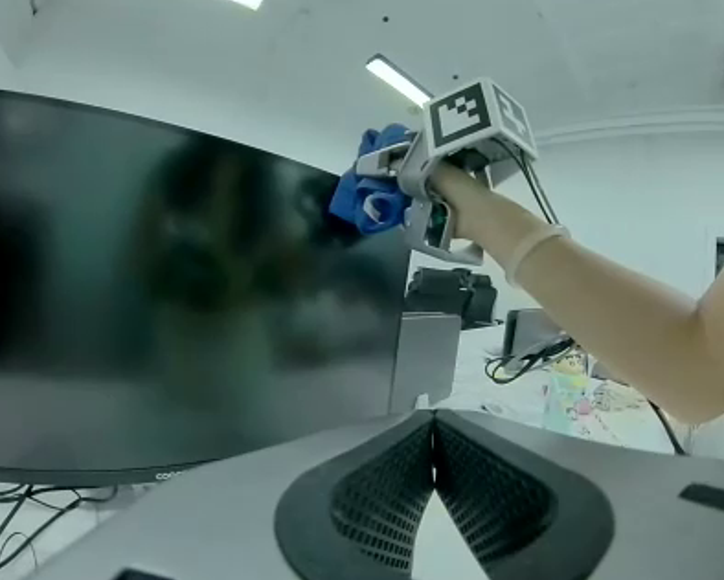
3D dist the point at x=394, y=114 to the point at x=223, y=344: 3.91 metres
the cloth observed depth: 0.30 metres
